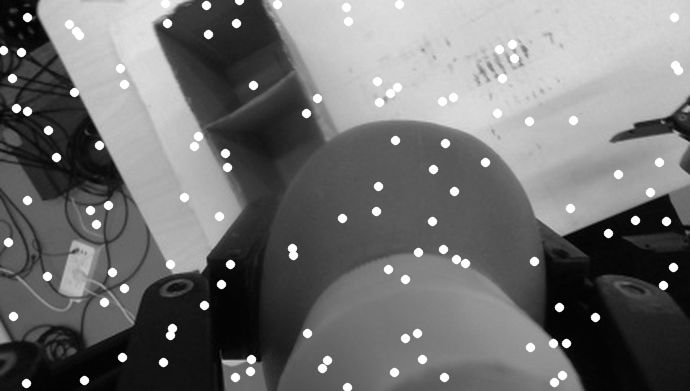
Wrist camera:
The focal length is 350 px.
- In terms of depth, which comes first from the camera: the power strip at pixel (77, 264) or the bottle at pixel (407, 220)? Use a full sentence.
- Weighing the power strip at pixel (77, 264) against the bottle at pixel (407, 220) for camera distance, the nearer is the bottle.
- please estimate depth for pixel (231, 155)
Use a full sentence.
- The camera is separated from pixel (231, 155) by 13.5 inches.
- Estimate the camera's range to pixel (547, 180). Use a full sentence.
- From where the picture was taken, pixel (547, 180) is about 18.2 inches away.
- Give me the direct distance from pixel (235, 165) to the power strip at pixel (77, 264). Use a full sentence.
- The distance of pixel (235, 165) from the power strip at pixel (77, 264) is about 49.7 inches.
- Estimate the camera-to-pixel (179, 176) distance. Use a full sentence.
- In camera coordinates, pixel (179, 176) has a depth of 19.5 inches.
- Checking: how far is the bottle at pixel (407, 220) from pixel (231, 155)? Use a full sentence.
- A string stretched from the bottle at pixel (407, 220) to pixel (231, 155) would measure 12.0 inches.
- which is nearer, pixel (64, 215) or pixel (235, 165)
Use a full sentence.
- Measured from the camera, the closer of pixel (64, 215) and pixel (235, 165) is pixel (235, 165).
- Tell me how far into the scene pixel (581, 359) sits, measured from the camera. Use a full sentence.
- From the lens, pixel (581, 359) is about 2.8 inches away.
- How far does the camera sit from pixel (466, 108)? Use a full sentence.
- The camera sees pixel (466, 108) at a depth of 17.9 inches.
